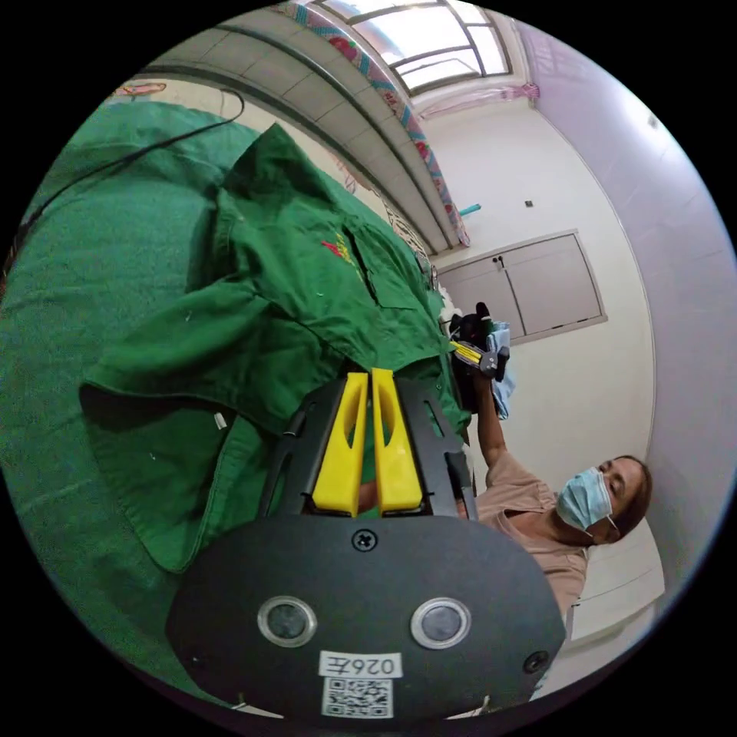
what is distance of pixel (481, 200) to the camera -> ~1.90 m
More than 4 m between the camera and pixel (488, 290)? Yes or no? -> no
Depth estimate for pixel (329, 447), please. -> ~0.08 m
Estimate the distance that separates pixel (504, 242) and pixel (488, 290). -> ~0.63 m
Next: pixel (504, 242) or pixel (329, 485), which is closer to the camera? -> pixel (329, 485)
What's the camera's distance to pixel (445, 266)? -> ~2.29 m
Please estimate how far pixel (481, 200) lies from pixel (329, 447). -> ~3.13 m
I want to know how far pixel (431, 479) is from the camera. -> ~0.07 m
